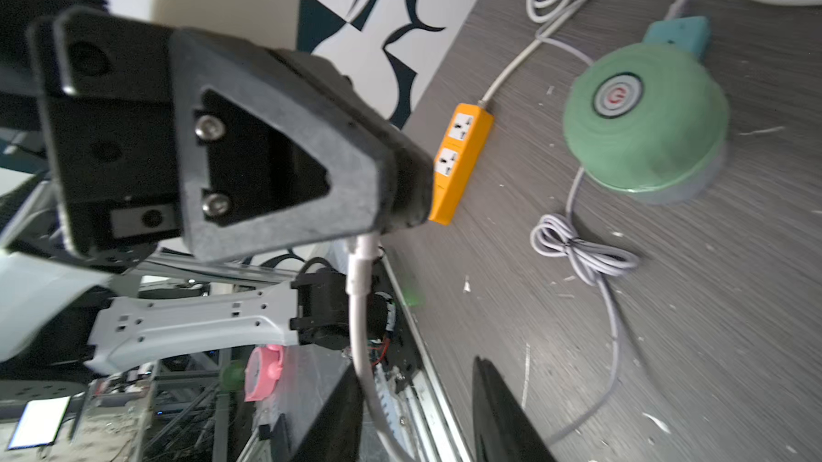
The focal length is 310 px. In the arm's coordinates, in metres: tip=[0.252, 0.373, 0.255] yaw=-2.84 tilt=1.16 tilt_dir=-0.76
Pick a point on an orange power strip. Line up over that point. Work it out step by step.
Orange power strip: pixel (466, 135)
Where the gripper would land: (656, 370)
Gap right in the picture: about -0.134 m
Gap up in the picture: about 0.260 m
Picture right, in the arm's axes = (cos(yaw), sin(yaw)) = (cos(-2.84), sin(-2.84)) = (-0.955, -0.297)
Picture up, in the arm's axes = (-sin(yaw), cos(yaw)) = (0.297, -0.955)
Move = gap right * picture right + gap up * picture up = -0.134 * (-0.955, -0.297) + 0.260 * (0.297, -0.955) = (0.205, -0.209) m
Target = tip + move = (0.252, 0.373) + (0.205, -0.209) = (0.457, 0.164) m
Distance to move = sqrt(0.205^2 + (-0.209)^2) = 0.293 m
Already lined up (within 0.02 m)? 0.293 >= 0.02, so no
